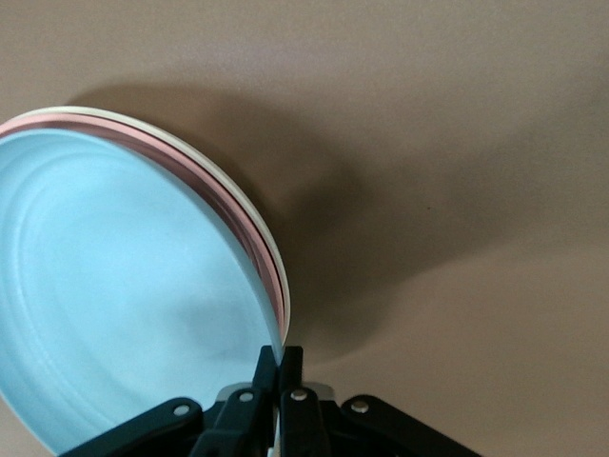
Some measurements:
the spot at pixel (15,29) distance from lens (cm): 18.4
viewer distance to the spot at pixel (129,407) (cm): 21.6
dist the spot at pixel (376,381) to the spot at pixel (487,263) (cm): 10.6
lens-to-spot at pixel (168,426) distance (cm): 10.2
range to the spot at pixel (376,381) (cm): 23.4
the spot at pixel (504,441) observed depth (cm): 22.7
